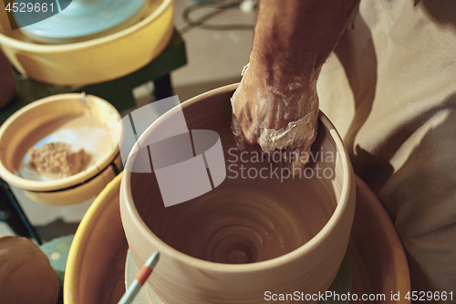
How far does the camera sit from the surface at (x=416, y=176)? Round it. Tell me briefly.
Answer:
It's 64 centimeters away.
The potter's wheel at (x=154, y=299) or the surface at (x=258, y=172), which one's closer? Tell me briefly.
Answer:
It's the potter's wheel at (x=154, y=299).
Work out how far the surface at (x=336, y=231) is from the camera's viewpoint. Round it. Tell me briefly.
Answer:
52 centimeters, roughly.
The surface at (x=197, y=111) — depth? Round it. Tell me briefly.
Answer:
It's roughly 64 centimeters from the lens.
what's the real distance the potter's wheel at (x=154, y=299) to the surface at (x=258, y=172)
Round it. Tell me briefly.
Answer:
Estimated: 25 centimeters.
